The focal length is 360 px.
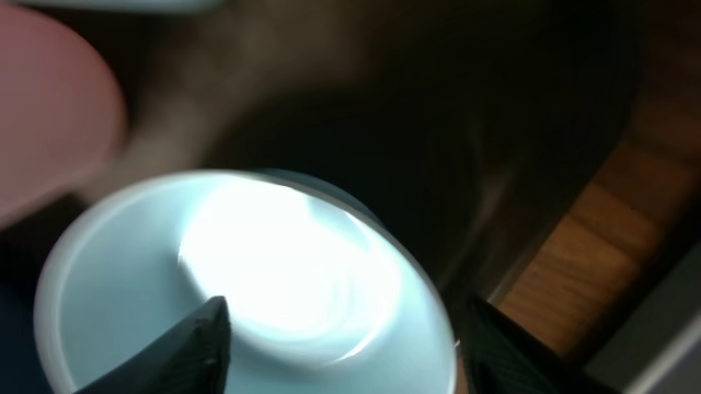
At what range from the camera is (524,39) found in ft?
0.367

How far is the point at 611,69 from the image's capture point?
0.113 metres

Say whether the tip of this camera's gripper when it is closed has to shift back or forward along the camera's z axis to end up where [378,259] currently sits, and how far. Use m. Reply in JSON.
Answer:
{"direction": "forward", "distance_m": 0.041}

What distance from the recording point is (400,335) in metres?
0.135

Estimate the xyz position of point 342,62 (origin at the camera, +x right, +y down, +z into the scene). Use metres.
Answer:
(-0.002, -0.044, 0.118)

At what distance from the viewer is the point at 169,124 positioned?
5.02 inches

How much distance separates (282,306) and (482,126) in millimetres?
105

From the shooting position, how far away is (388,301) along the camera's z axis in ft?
0.461

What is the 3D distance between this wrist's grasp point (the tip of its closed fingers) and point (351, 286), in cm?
4.7

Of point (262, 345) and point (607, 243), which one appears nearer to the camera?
point (607, 243)

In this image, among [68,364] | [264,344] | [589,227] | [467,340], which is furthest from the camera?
[264,344]

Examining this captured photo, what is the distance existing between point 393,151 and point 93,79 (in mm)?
103

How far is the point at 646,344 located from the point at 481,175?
0.078m

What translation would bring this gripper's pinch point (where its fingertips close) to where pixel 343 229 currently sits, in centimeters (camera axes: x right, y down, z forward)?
(-0.1, -2.2, 3.8)

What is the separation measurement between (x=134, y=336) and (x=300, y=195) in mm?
78

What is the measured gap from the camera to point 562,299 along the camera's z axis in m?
0.141

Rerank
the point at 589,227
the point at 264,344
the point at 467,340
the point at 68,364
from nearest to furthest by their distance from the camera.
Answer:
the point at 467,340 < the point at 68,364 < the point at 589,227 < the point at 264,344

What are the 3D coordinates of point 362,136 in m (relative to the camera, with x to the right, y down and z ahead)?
(0.005, -0.021, 0.125)

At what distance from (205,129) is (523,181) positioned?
4.53 inches

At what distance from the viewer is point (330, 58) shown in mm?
117

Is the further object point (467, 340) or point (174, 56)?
point (174, 56)

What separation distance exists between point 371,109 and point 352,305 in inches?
3.07

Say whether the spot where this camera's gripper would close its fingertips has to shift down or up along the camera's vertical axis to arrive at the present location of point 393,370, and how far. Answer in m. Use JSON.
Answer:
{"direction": "down", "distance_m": 0.030}

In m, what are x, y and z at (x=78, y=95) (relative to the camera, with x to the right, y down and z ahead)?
(-0.085, -0.032, 0.111)

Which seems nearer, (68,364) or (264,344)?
(68,364)

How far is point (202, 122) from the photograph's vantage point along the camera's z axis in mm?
127

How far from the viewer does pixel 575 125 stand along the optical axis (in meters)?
0.119
